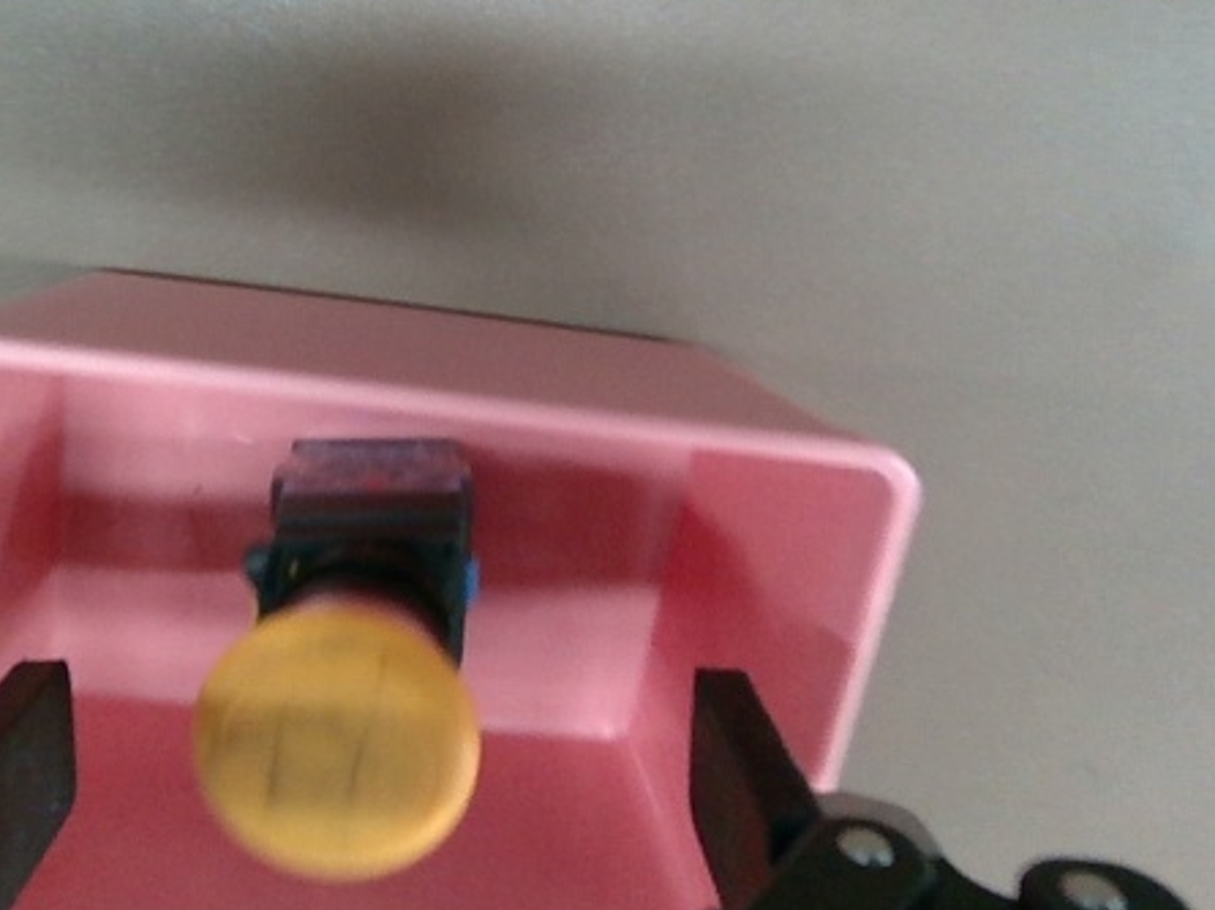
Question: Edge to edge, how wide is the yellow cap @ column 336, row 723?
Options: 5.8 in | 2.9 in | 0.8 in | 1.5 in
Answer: 1.5 in

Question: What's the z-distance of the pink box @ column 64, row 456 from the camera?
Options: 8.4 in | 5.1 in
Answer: 8.4 in

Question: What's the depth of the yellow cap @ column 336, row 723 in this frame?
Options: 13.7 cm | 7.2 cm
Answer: 13.7 cm

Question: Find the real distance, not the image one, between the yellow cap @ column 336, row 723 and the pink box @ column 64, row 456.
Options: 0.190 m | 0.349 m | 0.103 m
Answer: 0.103 m

